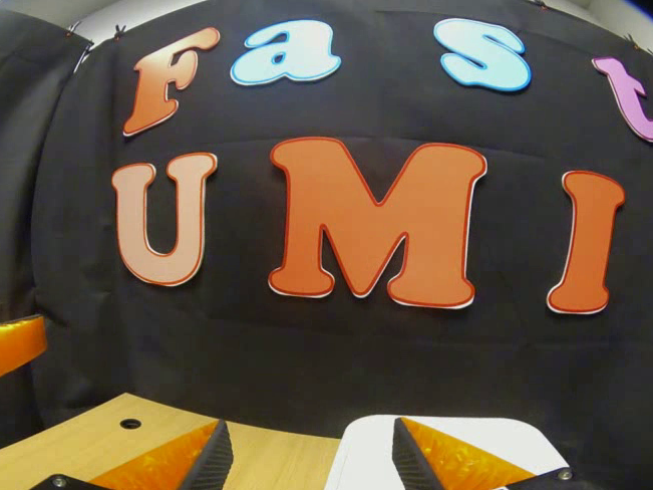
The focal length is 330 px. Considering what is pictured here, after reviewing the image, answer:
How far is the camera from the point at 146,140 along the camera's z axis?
0.588 m

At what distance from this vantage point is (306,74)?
517 millimetres

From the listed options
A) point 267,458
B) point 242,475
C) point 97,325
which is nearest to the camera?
point 242,475

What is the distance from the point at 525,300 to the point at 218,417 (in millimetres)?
720

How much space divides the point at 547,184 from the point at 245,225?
1.786 feet

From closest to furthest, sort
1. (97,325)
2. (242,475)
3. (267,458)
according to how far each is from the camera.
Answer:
(242,475) → (267,458) → (97,325)

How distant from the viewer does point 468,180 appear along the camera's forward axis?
1.564 ft

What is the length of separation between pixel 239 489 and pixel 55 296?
65.6 centimetres

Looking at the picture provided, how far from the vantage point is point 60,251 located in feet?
1.915

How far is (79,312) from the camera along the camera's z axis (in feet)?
2.001

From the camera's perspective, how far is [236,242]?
56.0 centimetres

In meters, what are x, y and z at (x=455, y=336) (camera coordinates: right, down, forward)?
(0.229, 0.174, 0.504)

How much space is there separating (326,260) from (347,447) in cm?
34.2

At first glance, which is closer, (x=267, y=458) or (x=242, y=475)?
(x=242, y=475)

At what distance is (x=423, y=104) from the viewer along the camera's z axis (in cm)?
48.4

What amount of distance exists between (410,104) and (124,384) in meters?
1.008

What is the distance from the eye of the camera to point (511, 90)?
0.455 meters

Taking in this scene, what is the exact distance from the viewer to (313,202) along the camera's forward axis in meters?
0.523

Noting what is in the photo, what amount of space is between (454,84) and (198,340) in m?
0.757

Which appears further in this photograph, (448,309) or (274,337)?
(274,337)

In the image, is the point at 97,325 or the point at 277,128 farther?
the point at 97,325

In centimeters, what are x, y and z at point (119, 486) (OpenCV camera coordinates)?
(-7.1, 9.1, 6.1)

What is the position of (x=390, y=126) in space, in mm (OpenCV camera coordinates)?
(108, -228, 496)
